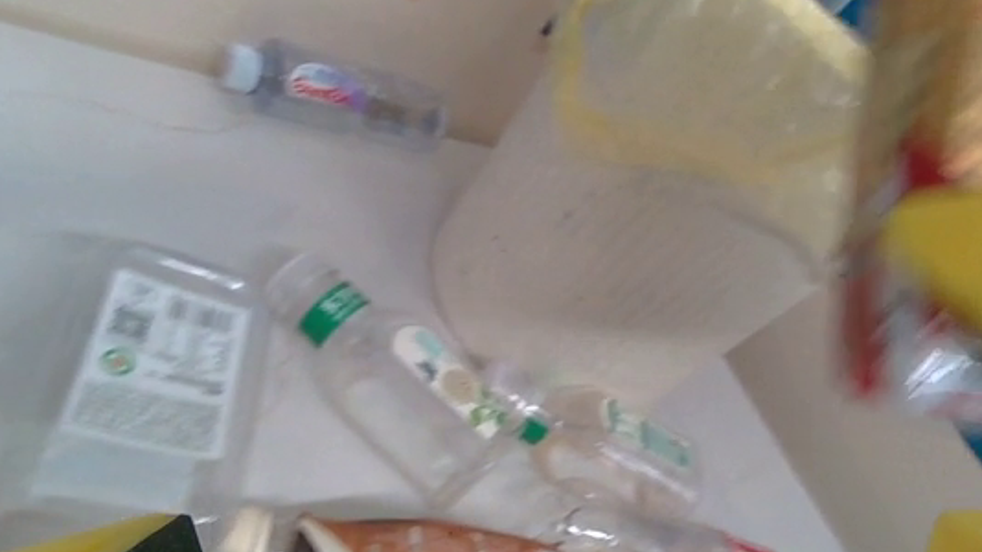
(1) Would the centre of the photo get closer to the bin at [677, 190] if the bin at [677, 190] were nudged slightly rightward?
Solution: no
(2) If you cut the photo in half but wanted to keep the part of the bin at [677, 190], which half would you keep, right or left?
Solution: right
